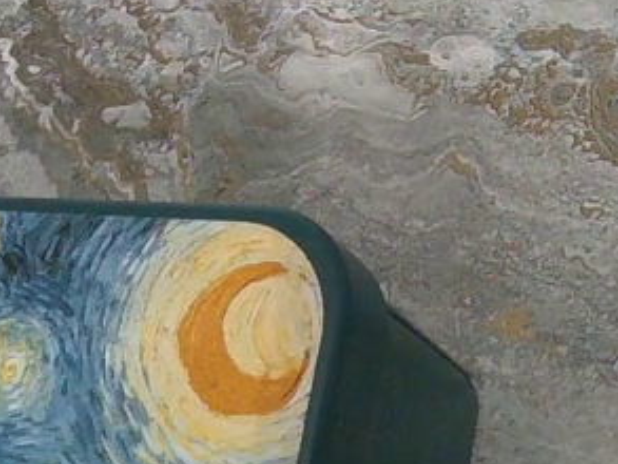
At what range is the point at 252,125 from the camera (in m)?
0.21

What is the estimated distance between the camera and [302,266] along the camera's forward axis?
0.324 ft

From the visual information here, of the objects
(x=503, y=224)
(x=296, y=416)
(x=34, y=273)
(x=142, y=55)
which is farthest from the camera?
(x=142, y=55)

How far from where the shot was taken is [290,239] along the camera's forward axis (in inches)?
3.97

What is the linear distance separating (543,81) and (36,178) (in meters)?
0.14

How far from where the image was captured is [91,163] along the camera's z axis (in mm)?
234

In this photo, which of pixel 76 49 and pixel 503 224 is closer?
pixel 503 224

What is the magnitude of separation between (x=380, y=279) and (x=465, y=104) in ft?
0.15

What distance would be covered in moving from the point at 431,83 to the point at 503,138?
24mm

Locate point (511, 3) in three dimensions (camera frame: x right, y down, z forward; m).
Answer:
(0.048, -0.053, 0.195)

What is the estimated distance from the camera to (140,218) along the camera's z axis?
0.11 metres

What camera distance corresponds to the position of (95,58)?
9.75 inches

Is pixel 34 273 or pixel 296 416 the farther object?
pixel 34 273

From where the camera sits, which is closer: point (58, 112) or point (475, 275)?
point (475, 275)

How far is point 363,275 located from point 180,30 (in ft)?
0.51

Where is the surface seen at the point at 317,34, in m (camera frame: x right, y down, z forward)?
(0.003, -0.049, 0.217)

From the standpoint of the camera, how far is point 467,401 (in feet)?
0.48

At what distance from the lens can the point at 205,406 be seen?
0.10 meters

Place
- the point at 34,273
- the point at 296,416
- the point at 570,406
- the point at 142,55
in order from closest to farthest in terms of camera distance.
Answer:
the point at 296,416
the point at 34,273
the point at 570,406
the point at 142,55

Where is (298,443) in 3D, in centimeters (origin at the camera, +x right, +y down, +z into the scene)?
(-0.1, 2.4, 9.1)

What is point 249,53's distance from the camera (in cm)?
22.4

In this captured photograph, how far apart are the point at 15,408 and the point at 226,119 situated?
12.1cm
